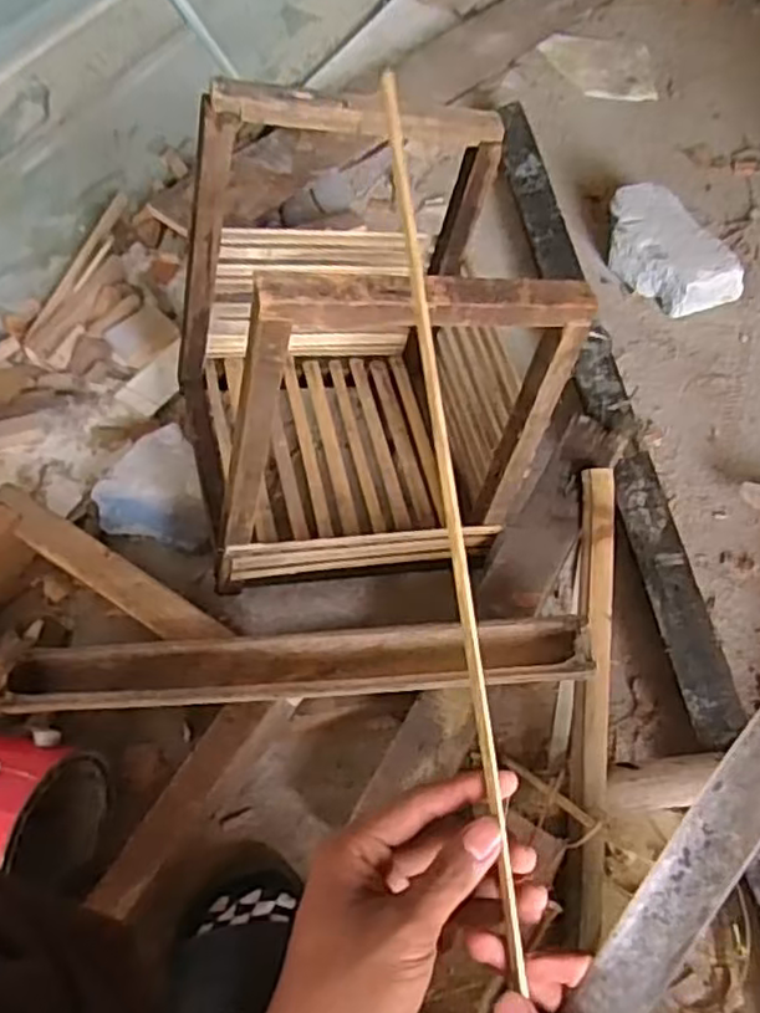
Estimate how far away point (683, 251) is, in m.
1.095
